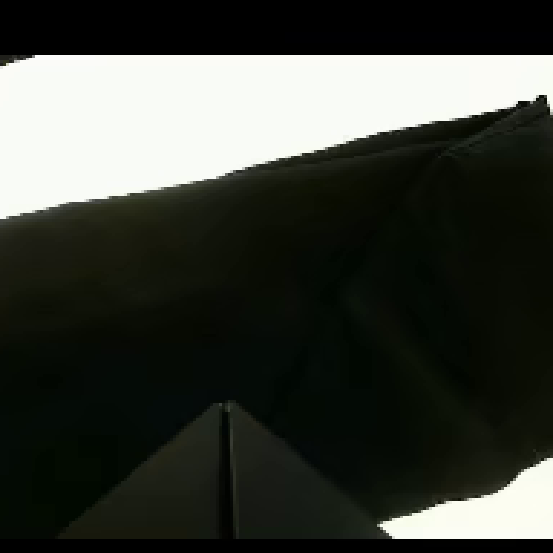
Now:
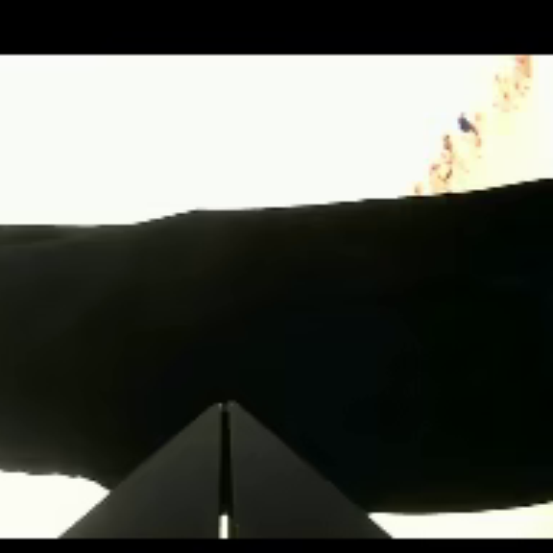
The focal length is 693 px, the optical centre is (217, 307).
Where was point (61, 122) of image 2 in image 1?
[217, 149]
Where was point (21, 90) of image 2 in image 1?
[182, 108]
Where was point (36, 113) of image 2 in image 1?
[192, 135]
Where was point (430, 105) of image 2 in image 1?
out of view
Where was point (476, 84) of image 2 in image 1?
out of view
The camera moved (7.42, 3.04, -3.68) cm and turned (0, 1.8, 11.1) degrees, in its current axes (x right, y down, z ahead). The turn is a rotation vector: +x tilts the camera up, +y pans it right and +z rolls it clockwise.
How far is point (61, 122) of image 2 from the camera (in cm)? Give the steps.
Match in image 1: (217, 149)
Lens distortion: small
Without the rotation = (217, 149) rotated by (0, -1.8, -11.1) degrees = (165, 154)
Parallax in x = 165 − 61 = 104 px
Pixels from centre = 165 − 217 = -52 px
Depth = (focal length × move right − pixels from centre × move ahead) / parallax = (693 × 7.42 − (-52) × (-3.68)) / 104 = (5142.06 − 191.36) / 104 = 4950.7 / 104 = 47.6 cm
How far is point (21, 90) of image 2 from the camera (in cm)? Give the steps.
Match in image 1: (182, 108)
Lens distortion: small
Without the rotation = (182, 108) rotated by (0, -1.8, -11.1) degrees = (122, 120)
Parallax in x = 122 − 21 = 101 px
Pixels from centre = 122 − 217 = -95 px
Depth = (focal length × move right − pixels from centre × move ahead) / parallax = (693 × 7.42 − (-95) × (-3.68)) / 101 = (5142.06 − 349.6) / 101 = 4792.46 / 101 = 47.5 cm
